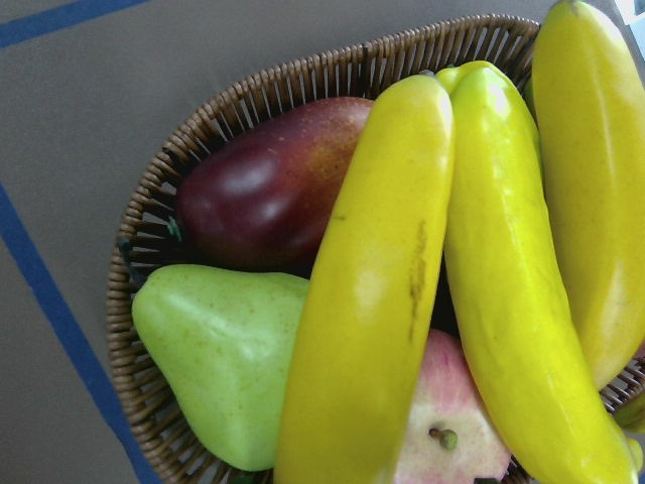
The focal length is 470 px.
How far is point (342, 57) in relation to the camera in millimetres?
214

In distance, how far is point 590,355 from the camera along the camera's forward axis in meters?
0.177

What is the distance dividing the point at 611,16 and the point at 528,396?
29.7cm

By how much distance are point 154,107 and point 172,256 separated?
3.18 inches

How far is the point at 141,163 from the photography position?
0.737 ft

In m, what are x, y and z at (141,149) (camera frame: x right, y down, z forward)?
(-0.088, -0.044, 0.225)

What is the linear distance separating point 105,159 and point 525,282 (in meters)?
0.190

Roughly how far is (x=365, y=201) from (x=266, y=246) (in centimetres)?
4.8

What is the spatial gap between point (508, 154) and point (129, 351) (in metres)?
0.165

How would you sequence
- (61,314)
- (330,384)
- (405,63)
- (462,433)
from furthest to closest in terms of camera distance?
(405,63) > (61,314) > (462,433) > (330,384)

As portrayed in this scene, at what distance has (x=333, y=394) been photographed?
141mm

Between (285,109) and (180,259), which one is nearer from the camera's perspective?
(180,259)

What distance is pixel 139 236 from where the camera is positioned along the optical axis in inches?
7.47

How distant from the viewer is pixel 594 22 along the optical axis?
19.5 cm

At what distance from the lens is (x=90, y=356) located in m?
0.214

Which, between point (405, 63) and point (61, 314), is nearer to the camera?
point (61, 314)

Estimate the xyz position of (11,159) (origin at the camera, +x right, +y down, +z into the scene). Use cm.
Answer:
(-13.9, -3.6, 20.8)

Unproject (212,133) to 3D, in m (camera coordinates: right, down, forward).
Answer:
(-0.048, -0.046, 0.201)

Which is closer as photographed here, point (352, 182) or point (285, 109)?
point (352, 182)

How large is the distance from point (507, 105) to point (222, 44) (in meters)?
0.144

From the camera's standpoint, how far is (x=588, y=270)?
174 millimetres

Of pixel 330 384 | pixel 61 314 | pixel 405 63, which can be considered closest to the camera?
pixel 330 384

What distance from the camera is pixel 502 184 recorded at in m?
0.170
